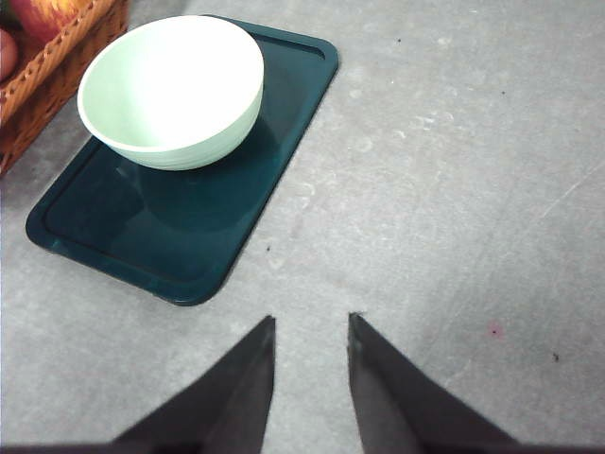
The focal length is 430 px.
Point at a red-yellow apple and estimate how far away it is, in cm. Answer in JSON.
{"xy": [43, 18], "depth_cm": 36.4}
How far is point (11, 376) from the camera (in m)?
0.275
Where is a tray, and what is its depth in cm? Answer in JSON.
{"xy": [168, 232], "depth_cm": 31.4}
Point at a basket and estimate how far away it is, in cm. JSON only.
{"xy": [47, 78], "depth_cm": 34.8}
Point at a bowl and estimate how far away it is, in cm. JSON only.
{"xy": [171, 94], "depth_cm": 35.8}
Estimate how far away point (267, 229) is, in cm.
31.4
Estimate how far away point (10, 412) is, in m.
0.264
